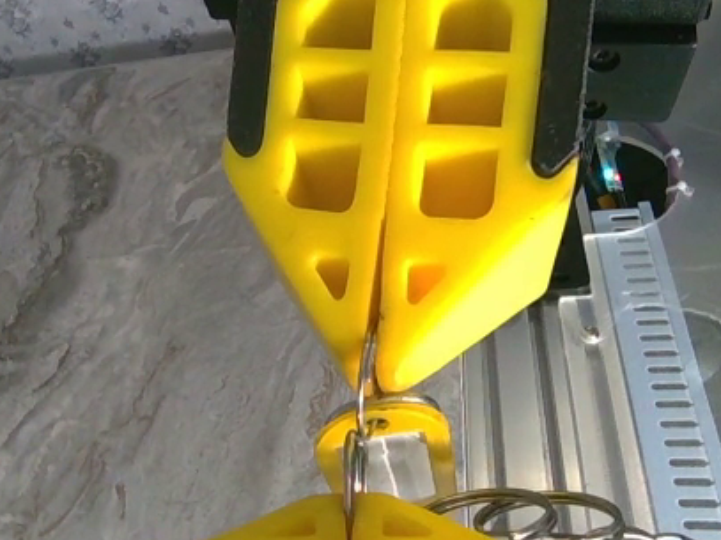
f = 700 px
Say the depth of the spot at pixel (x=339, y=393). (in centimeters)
Approximately 41.6cm
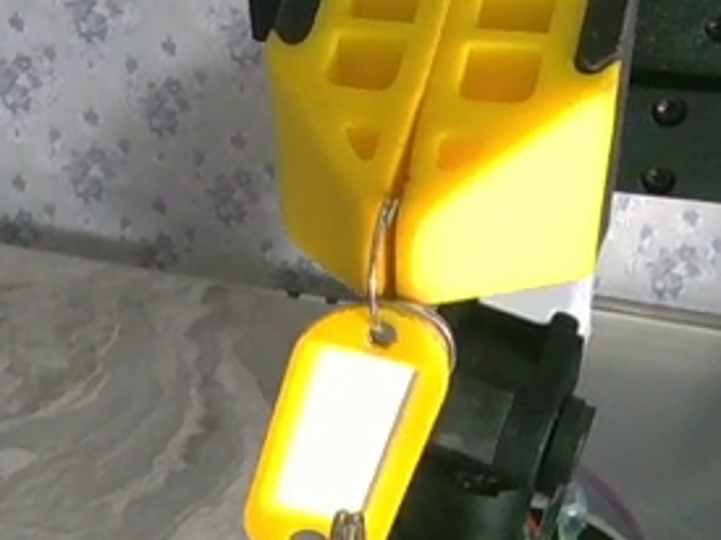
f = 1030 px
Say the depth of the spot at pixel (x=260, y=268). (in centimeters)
Approximately 83.9cm
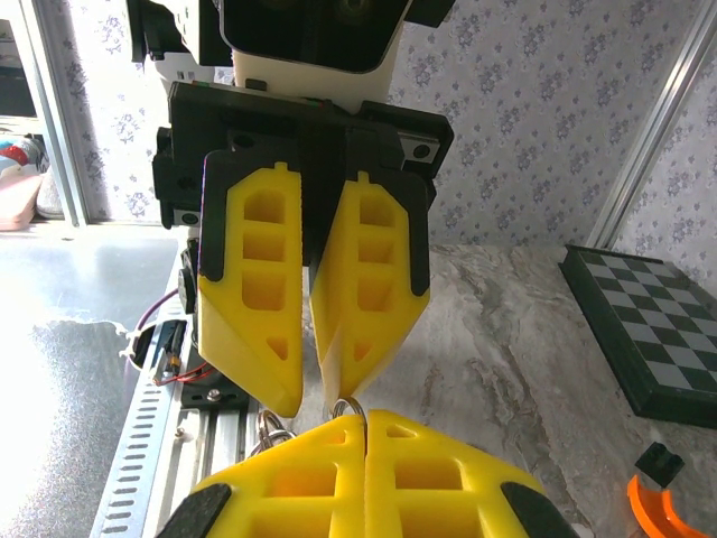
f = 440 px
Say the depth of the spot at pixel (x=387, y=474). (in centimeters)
Approximately 6.7cm
